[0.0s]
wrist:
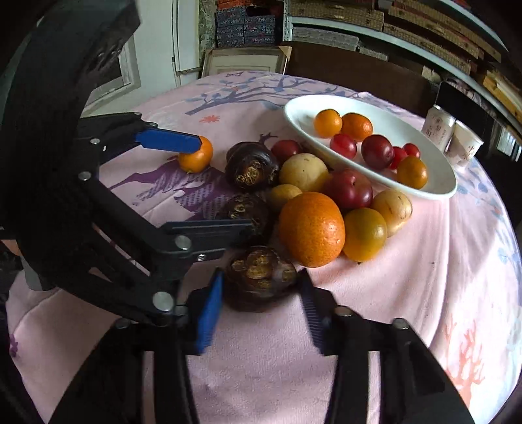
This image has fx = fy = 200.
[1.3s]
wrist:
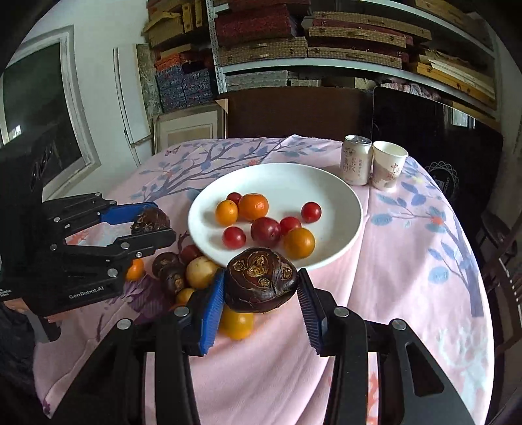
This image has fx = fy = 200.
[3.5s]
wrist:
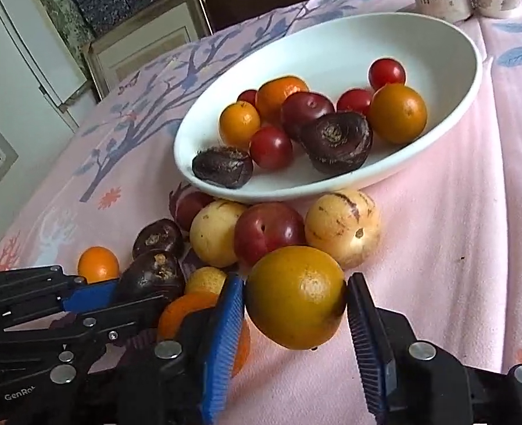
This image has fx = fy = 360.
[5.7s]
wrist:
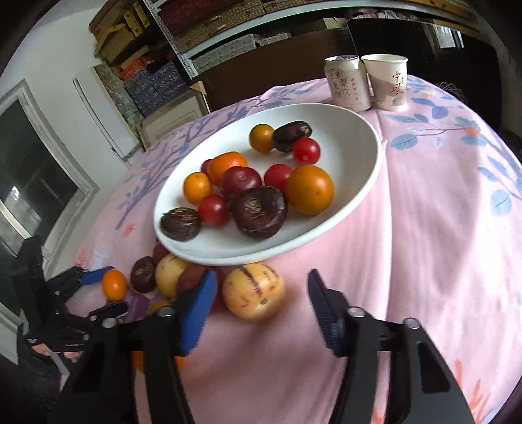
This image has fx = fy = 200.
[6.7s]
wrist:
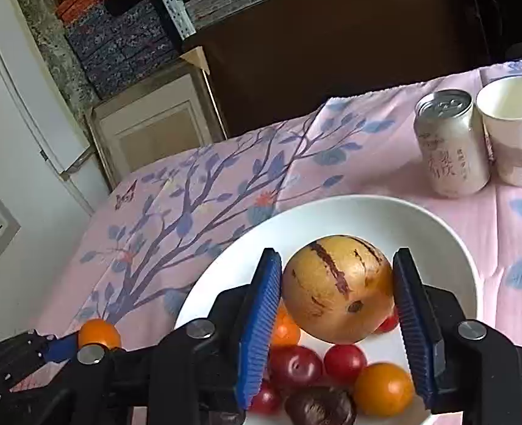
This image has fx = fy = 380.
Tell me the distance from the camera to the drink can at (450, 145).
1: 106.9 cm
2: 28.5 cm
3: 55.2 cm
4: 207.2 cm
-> 2
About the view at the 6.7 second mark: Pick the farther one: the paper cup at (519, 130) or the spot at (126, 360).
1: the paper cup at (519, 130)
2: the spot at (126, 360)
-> 1
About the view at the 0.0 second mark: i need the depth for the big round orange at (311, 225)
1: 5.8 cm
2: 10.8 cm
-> 2
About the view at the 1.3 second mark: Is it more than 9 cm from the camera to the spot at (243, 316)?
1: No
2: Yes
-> 2
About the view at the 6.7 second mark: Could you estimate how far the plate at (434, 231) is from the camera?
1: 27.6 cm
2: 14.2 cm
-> 1
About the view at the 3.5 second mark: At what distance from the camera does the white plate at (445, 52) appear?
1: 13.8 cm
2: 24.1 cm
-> 2
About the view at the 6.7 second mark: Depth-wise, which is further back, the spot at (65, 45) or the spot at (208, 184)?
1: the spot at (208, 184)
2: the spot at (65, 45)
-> 2
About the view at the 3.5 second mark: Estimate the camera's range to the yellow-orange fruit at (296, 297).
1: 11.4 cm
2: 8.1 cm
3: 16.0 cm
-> 1
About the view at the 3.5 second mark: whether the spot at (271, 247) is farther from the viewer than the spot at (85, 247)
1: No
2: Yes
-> 1
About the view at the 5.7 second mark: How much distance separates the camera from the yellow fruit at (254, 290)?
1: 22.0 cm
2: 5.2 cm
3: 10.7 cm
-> 3
